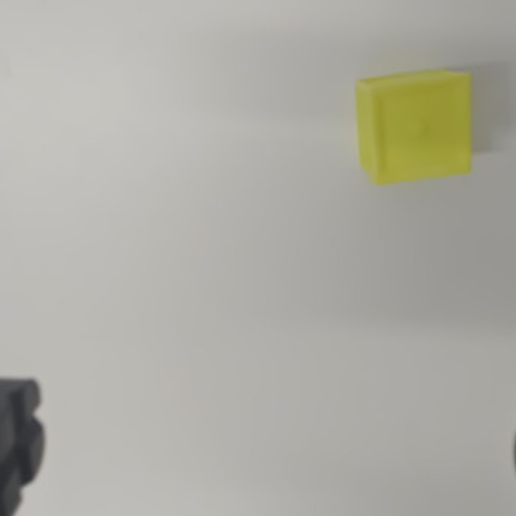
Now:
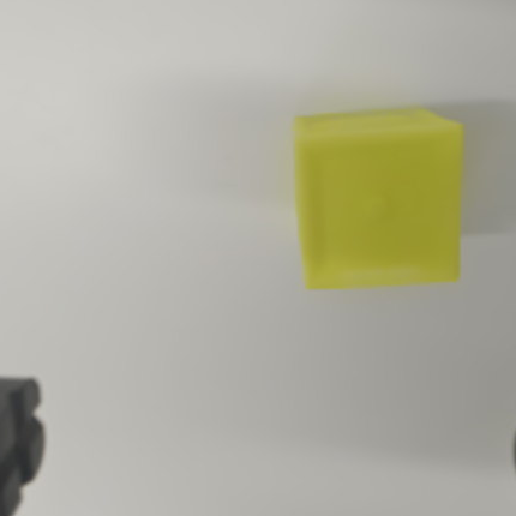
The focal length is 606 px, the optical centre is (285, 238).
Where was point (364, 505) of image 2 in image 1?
[411, 355]
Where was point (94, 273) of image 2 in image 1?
[224, 194]
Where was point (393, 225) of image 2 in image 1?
[429, 139]
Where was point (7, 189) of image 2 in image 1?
[167, 138]
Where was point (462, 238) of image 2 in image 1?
[472, 156]
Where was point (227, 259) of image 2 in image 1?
[313, 180]
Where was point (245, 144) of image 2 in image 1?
[324, 100]
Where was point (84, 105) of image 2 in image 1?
[219, 79]
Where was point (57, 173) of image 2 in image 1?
[200, 126]
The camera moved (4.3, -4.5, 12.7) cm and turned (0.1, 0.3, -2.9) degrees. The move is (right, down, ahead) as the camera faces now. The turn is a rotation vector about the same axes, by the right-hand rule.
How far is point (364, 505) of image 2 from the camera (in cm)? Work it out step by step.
Same point in image 1: (411, 355)
Lens distortion: small
With the camera's turn undone = (411, 355) rotated by (-0.1, -0.3, 2.9) degrees = (402, 362)
Disparity in y = 362 - 505 = -143 px
Pixels from centre = 362 - 238 = 124 px
Depth = (focal length × move down - pixels from centre × move ahead) / disparity = (606 × (-4.5) - 124 × 12.7) / (-143) = (-2727 - 1574.8) / (-143) = -4301.8 / (-143) = 30.1 cm
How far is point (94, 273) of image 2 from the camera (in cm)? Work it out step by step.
Same point in image 1: (224, 194)
Lens distortion: small
With the camera's turn undone = (224, 194) rotated by (-0.1, -0.3, 2.9) degrees = (223, 192)
Disparity in x = 223 - 94 = 129 px
Pixels from centre = 223 - 285 = -62 px
Depth = (focal length × move right - pixels from centre × move ahead) / disparity = (606 × 4.3 - (-62) × 12.7) / 129 = (2605.8 - (-787.4)) / 129 = 3393.2 / 129 = 26.3 cm
